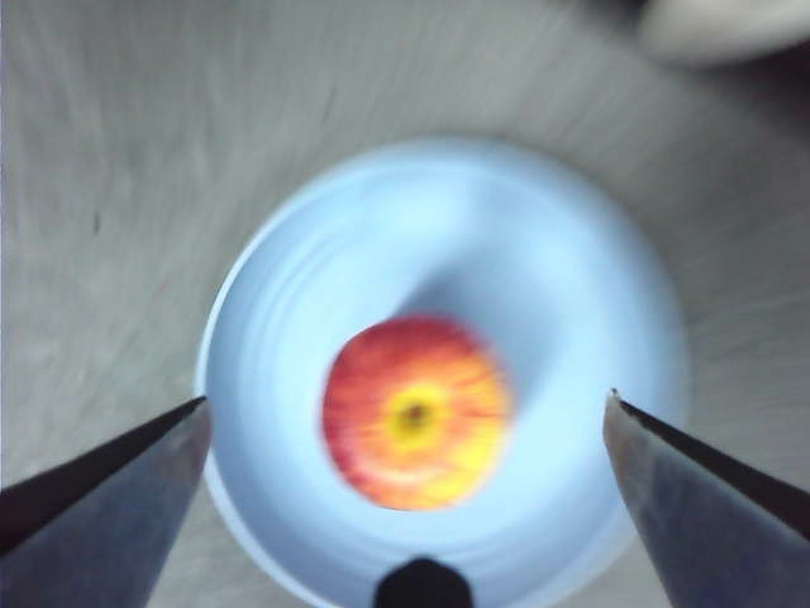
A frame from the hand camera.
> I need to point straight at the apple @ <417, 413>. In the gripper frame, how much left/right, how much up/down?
right by 0.1 cm, then down by 3.5 cm
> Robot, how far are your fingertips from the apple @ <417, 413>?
6.5 cm
